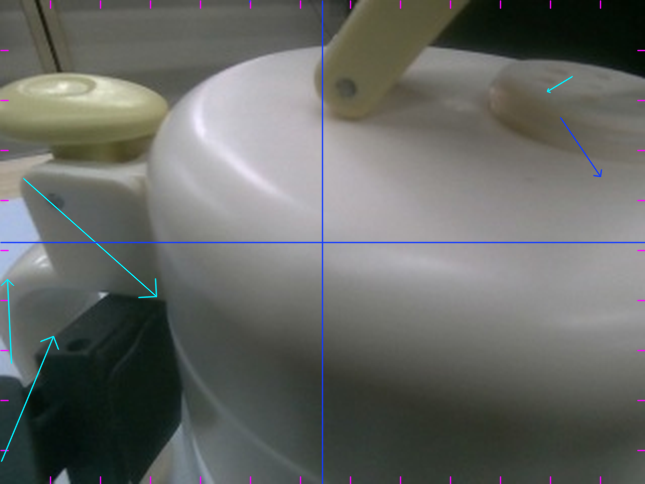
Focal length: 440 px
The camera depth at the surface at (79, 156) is 2.9 inches.
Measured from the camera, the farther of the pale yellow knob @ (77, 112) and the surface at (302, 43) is the surface at (302, 43).
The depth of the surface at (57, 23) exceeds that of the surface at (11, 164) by 32.4 inches.
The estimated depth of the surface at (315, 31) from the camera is 59.5 inches.
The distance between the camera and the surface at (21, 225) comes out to 8.8 inches.
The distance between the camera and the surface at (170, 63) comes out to 52.5 inches.
